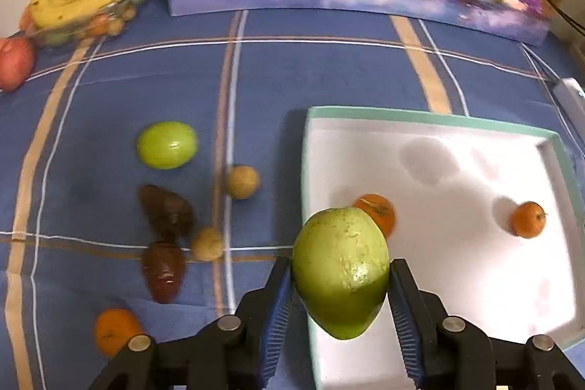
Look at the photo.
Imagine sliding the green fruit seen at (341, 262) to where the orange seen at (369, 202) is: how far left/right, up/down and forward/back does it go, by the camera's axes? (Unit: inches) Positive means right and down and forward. (0.8, -0.5, 4.5)
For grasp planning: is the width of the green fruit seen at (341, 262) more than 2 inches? No.
